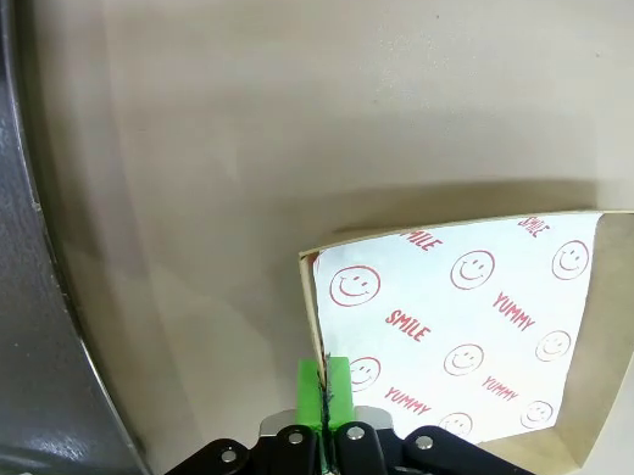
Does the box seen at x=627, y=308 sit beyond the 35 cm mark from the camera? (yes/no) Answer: No.
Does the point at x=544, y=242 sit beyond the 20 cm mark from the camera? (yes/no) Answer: No.
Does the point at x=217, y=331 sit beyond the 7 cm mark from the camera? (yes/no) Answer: Yes.
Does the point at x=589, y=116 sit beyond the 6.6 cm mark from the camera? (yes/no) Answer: Yes.
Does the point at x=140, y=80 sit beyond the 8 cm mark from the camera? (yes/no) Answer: Yes.
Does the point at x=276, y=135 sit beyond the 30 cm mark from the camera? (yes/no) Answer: No.
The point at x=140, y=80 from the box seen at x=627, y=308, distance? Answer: 20.5 cm.
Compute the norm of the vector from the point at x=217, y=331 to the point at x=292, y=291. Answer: 3.5 cm.
